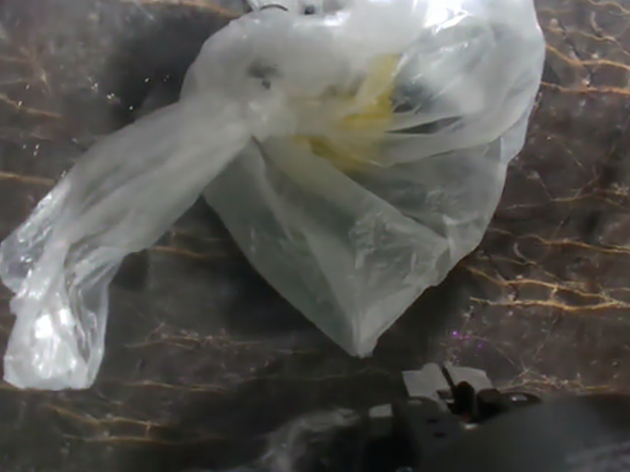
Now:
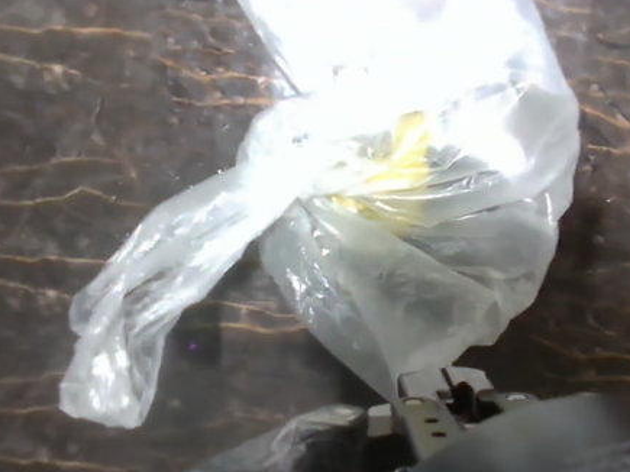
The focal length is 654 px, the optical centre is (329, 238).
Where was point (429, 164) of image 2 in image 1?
[394, 107]
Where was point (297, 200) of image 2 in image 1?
[253, 139]
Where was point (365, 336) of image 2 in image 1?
[321, 285]
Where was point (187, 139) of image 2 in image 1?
[110, 42]
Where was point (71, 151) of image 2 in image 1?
out of view
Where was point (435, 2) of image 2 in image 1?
out of view
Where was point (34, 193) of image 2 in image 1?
out of view
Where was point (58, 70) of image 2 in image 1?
out of view
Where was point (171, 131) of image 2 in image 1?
[91, 30]
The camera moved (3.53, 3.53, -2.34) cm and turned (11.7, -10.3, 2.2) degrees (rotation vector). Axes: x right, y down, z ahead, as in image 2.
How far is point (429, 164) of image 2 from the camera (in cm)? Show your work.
In image 1: (394, 107)
Lens distortion: small
Without the rotation = (394, 107) rotated by (-11.7, 10.3, -2.2) degrees = (511, 236)
Parallax in x = 511 - 429 = 82 px
Pixels from centre = 511 - 329 = 182 px
Depth = (focal length * move right - pixels from centre * move ahead) / parallax = (654 * 3.53 - 182 * (-2.34)) / 82 = (2308.62 - (-425.88)) / 82 = 2734.5 / 82 = 33.3 cm
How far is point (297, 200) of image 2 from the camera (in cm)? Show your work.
In image 1: (253, 139)
Lens distortion: small
Without the rotation = (253, 139) rotated by (-11.7, 10.3, -2.2) degrees = (370, 274)
Parallax in y = 274 - 200 = 74 px
Pixels from centre = 274 - 238 = 36 px
Depth = (focal length * move down - pixels from centre * move ahead) / parallax = (654 * 3.53 - 36 * (-2.34)) / 74 = (2308.62 - (-84.24)) / 74 = 2392.86 / 74 = 32.3 cm
